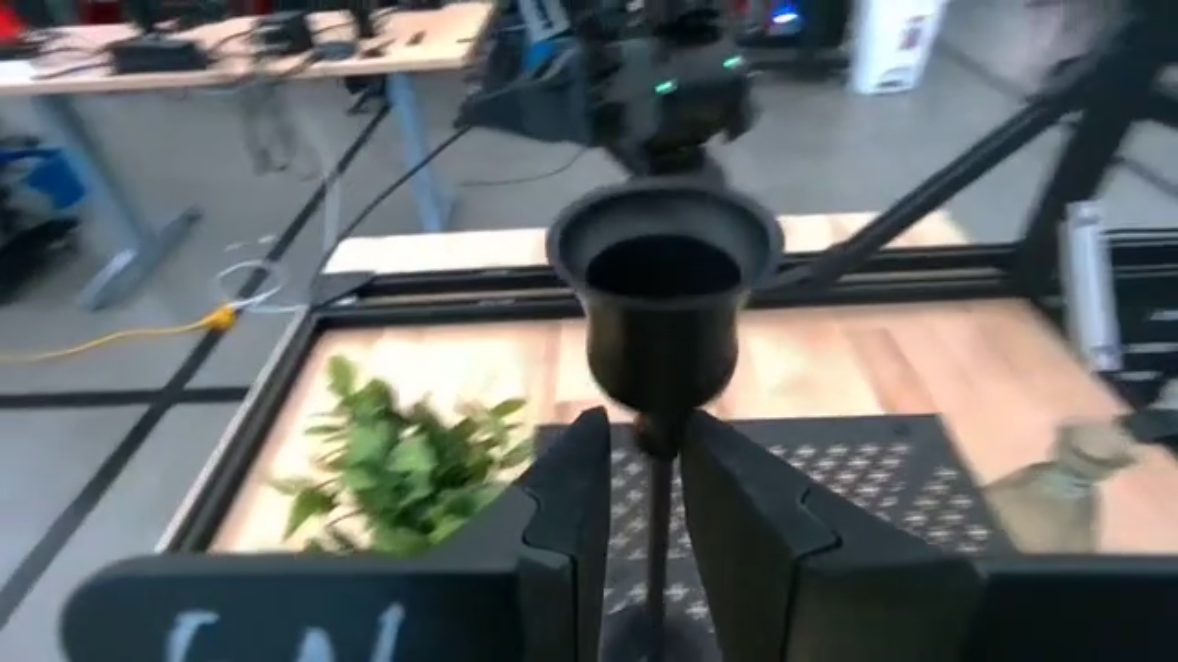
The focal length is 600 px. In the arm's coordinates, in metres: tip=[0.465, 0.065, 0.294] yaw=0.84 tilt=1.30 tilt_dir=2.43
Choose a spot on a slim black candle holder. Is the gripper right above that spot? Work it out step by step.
Slim black candle holder: pixel (665, 315)
Where the gripper would land: (649, 440)
Offset right in the image ~ 0.003 m
Offset up in the image ~ -0.004 m
Image right, in the arm's axes = (cos(yaw), sin(yaw)) = (cos(0.84), sin(0.84)) = (0.667, 0.745)
Image up, in the arm's axes = (-sin(yaw), cos(yaw)) = (-0.745, 0.667)
Move = offset right * image right + offset up * image up = 0.003 * (0.667, 0.745) + (-0.004) * (-0.745, 0.667) = (0.005, 0.000) m
Target = tip + move = (0.465, 0.065) + (0.005, 0.000) = (0.470, 0.065) m
Distance to move = sqrt(0.005**2 + 0.000**2) = 0.005 m
Lined up (within 0.02 m)? 0.005 < 0.02, so yes
